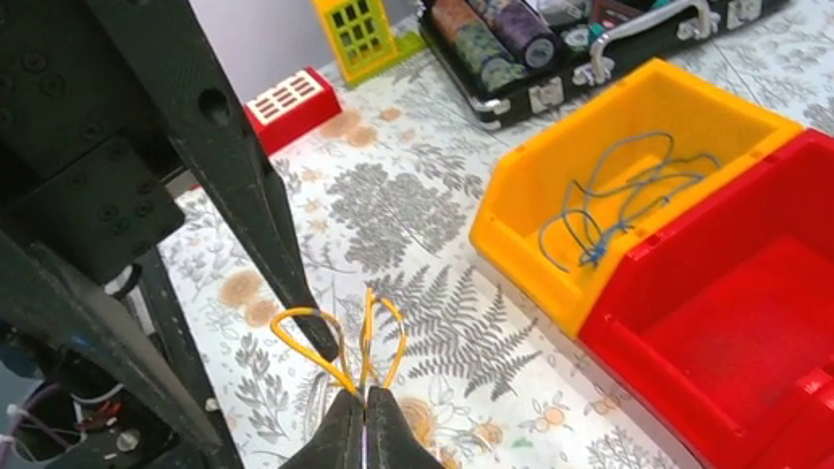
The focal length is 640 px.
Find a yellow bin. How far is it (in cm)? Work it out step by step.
Location: (660, 96)
Endpoints: (506, 275), (714, 88)
Span in pixels = √((714 − 506)² + (275 − 88)²) = 280 px
Actual span ≈ 18.3 cm
Depth = focal length × actual span / span in pixels = 640 × 18.3 / 280 = 41.8 cm
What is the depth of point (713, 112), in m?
0.418
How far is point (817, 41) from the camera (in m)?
0.523
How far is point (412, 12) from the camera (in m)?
0.754
